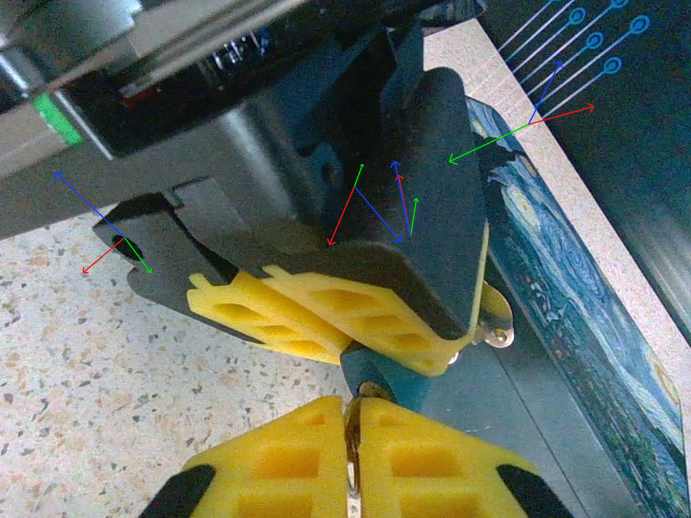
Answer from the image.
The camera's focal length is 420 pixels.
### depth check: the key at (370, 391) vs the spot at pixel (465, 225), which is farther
the key at (370, 391)

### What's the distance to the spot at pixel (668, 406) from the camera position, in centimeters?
17.3 cm

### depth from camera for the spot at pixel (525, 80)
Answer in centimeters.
54.3 cm

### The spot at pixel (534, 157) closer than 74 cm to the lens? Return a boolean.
true

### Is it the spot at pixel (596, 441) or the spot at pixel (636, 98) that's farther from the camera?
the spot at pixel (636, 98)

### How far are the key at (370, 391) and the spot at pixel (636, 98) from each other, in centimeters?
53.3 cm

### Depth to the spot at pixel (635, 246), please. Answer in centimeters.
49.4 cm

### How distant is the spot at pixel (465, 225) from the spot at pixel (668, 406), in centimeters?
16.1 cm

